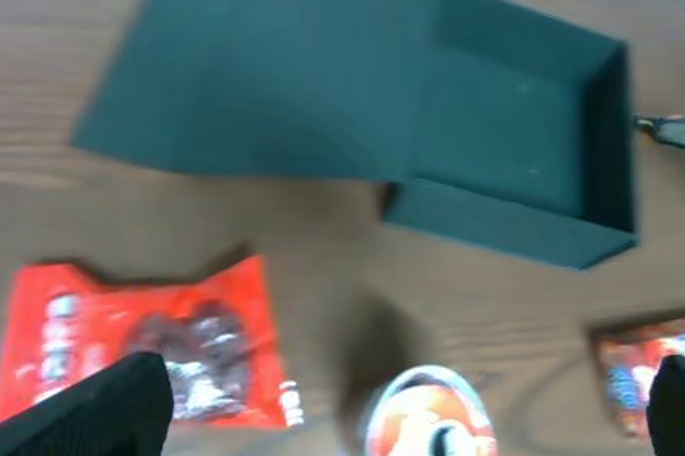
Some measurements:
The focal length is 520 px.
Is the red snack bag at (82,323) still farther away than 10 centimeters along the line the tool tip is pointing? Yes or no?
yes
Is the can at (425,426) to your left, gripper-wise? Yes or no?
no
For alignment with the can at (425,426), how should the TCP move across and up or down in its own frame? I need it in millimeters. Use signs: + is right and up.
[11, -170]
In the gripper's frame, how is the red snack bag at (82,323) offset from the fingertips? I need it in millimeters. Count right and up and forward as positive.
[-190, -130, 170]
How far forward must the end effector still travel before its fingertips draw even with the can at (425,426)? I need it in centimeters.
13.3
